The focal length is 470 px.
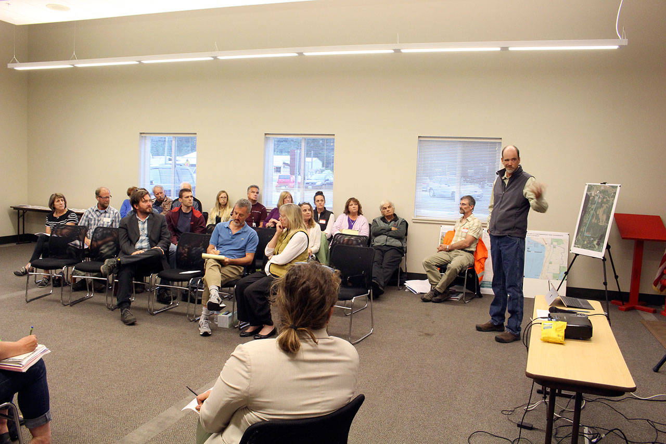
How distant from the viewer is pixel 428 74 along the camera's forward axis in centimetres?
680

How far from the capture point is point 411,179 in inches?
273

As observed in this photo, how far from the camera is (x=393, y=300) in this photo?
592 cm

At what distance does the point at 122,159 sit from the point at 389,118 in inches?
192

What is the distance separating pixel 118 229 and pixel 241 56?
9.05 feet

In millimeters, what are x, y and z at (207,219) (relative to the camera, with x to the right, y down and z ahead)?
(-2029, -34, 7539)

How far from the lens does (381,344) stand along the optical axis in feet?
13.7

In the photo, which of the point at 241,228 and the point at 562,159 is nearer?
the point at 241,228

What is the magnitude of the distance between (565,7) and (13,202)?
9915 millimetres

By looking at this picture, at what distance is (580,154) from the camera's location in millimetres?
6297

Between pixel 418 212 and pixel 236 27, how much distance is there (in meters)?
4.17

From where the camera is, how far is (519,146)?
21.3ft

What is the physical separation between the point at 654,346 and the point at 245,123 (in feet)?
20.1

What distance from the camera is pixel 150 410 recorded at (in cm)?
285

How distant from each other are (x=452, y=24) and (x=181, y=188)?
14.8 ft

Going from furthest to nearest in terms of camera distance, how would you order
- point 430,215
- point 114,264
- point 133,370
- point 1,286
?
1. point 430,215
2. point 1,286
3. point 114,264
4. point 133,370

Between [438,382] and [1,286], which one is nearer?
[438,382]

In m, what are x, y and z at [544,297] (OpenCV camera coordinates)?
(1.47, 0.53, 3.24)

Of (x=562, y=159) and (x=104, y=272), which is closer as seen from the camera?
(x=104, y=272)

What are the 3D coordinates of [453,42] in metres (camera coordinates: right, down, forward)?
(1.44, -2.12, 5.54)

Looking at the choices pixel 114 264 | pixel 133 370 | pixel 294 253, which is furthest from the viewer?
pixel 114 264

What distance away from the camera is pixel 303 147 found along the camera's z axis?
751 cm

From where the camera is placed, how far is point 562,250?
627 cm
